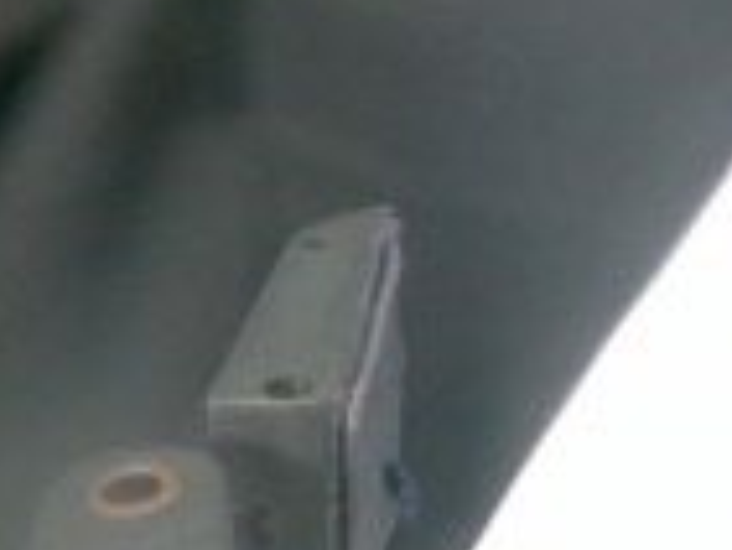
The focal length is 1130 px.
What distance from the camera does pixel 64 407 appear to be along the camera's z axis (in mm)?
123

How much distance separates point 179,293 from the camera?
0.423 ft

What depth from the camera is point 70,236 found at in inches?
5.23

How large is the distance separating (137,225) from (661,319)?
6.1 cm

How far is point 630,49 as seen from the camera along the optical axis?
131 mm

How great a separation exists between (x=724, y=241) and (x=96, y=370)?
0.07m

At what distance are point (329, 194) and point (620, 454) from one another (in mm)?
45

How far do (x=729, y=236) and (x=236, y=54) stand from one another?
66 mm

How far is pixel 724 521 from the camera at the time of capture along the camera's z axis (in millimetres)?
117

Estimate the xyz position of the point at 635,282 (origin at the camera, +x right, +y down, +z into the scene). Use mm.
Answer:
(29, 1, 117)

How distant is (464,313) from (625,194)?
0.072ft

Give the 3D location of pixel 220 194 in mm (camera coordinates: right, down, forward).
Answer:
(-17, -10, 135)

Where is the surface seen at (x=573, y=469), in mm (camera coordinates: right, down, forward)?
(20, 19, 109)

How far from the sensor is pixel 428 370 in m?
0.12

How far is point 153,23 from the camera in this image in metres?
0.15

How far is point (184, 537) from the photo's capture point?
0.07 metres

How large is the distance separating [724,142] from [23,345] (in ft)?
0.26

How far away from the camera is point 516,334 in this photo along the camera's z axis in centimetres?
11.8
